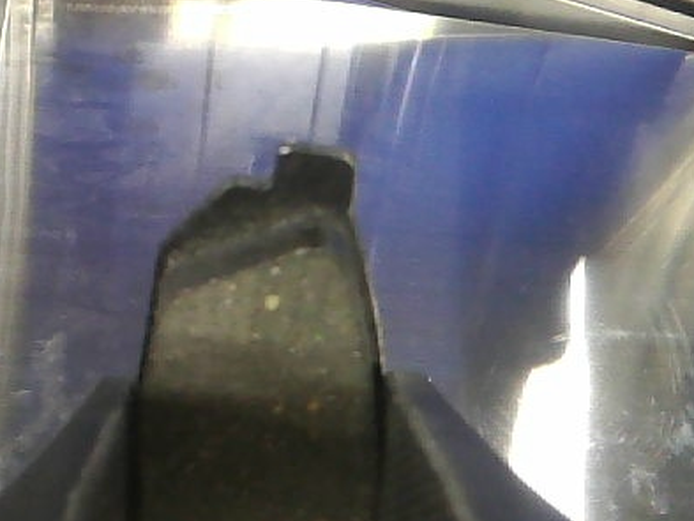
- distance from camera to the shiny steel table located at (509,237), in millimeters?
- 487 mm.
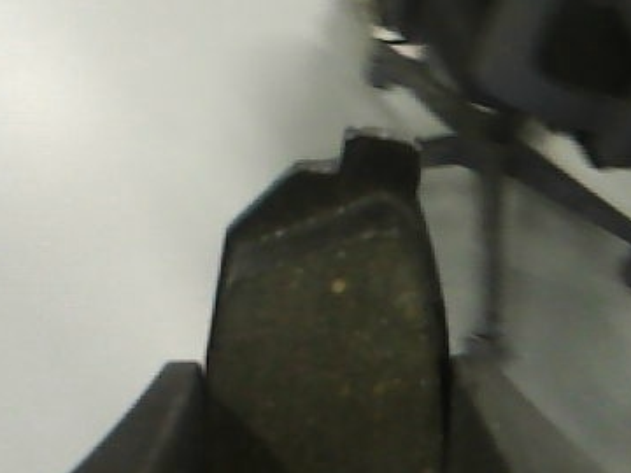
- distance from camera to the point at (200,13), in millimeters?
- 1670 mm.
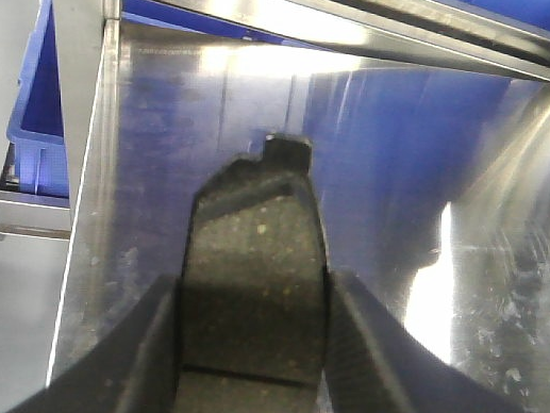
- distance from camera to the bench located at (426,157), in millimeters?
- 517 mm.
